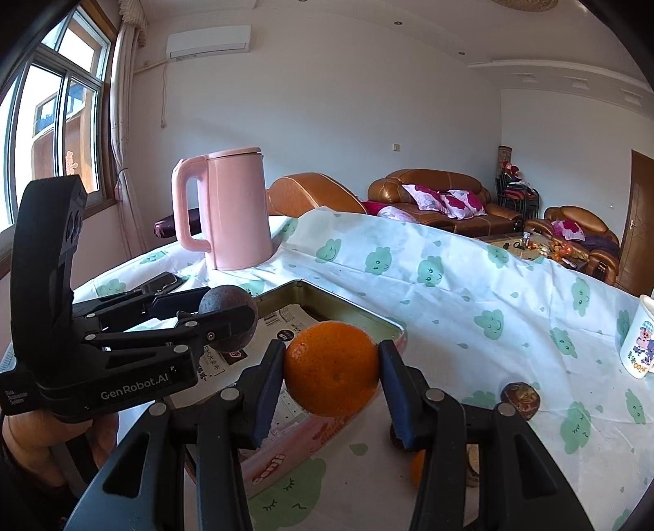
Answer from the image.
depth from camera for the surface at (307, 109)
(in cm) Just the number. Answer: 206.6
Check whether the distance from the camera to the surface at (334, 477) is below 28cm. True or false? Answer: True
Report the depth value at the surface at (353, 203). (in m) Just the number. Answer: 1.312
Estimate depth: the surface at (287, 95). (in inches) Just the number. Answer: 76.0
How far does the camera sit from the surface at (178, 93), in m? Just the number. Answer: 1.479
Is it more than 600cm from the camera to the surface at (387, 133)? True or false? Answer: False
